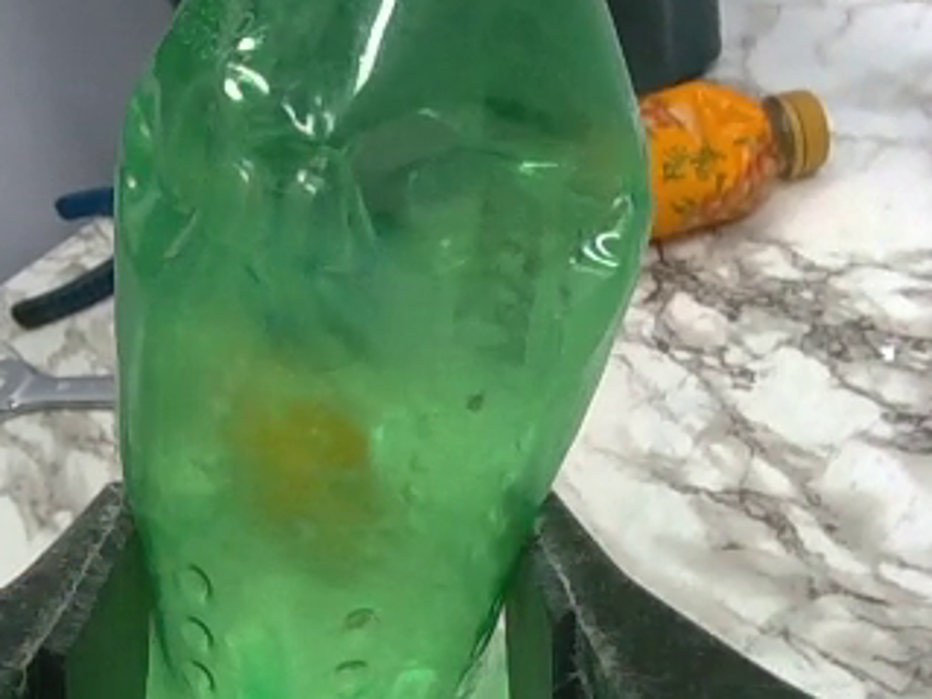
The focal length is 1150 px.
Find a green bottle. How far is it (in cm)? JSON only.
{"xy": [387, 185], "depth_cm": 10.1}
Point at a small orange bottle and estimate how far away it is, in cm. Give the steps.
Pixel: (723, 141)
Edge pixels: (731, 84), (743, 216)
Apparent size = √((743 - 731)² + (216 - 84)²) = 133 px
Physical size ≈ 6.3 cm
Distance from the camera = focal length × physical size / apparent size = 1150 × 6.3 / 133 = 54.5 cm
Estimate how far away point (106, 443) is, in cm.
59.2
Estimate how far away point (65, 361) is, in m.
0.653
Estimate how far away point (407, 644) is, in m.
0.131
